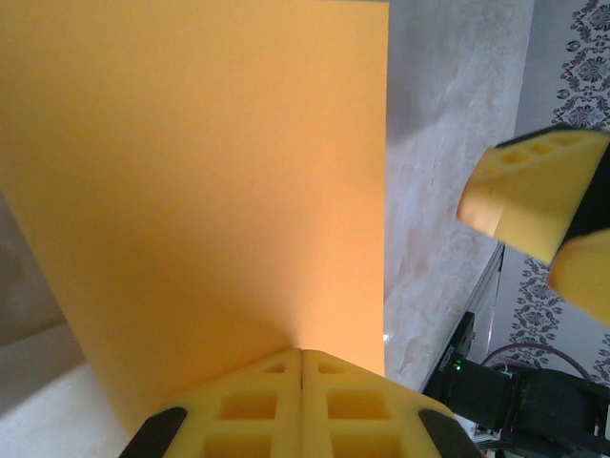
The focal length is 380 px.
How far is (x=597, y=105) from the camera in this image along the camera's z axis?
0.494m

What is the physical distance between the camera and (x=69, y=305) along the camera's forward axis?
82 millimetres

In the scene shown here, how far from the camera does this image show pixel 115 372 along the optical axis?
3.56 inches

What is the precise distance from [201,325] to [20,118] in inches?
2.30

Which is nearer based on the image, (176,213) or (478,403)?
(176,213)

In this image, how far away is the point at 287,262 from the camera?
113mm

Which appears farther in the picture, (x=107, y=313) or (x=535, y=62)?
(x=535, y=62)

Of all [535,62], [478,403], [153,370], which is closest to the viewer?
[153,370]

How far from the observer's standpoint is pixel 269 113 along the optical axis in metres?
0.099

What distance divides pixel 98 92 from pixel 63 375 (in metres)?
0.065

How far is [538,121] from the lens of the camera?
1.771 ft

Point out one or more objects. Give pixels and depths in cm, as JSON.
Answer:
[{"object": "thin bright orange paper sheet", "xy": [210, 172], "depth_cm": 9.1}]

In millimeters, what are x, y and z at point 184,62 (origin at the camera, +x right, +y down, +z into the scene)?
(-25, -37, 82)

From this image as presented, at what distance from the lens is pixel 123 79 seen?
75mm

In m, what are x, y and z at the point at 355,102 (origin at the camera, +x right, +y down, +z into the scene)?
(0.019, -0.043, 0.123)

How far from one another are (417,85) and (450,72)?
0.060 m

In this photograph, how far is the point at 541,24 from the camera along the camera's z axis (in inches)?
19.40

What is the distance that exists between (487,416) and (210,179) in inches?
16.46
